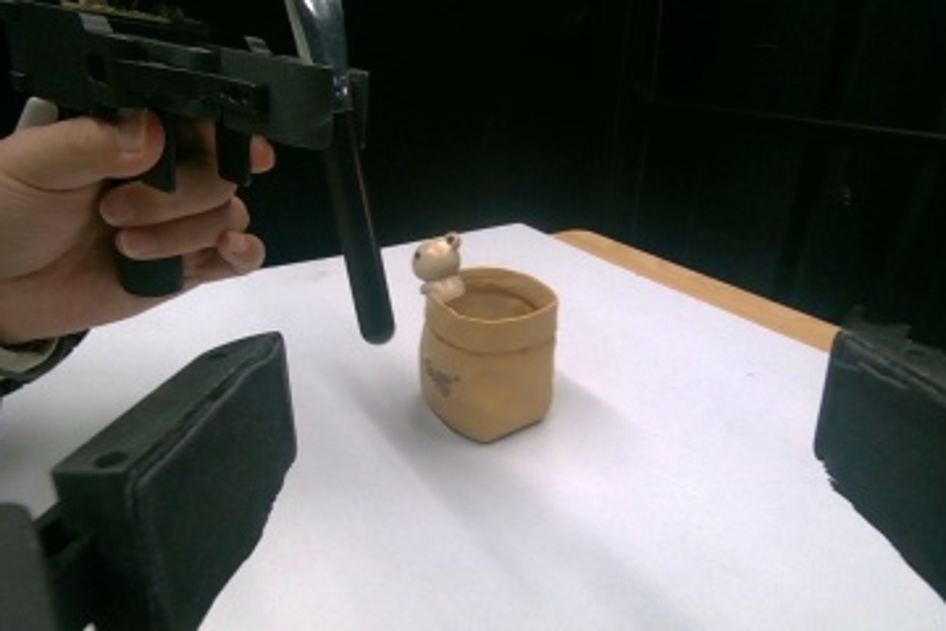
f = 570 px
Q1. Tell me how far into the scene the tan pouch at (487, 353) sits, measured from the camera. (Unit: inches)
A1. 11.7

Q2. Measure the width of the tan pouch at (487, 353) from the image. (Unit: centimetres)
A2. 7.6

